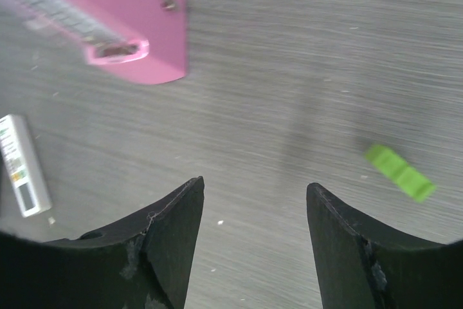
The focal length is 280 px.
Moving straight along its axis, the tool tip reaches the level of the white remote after 140mm.
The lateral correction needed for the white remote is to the left.
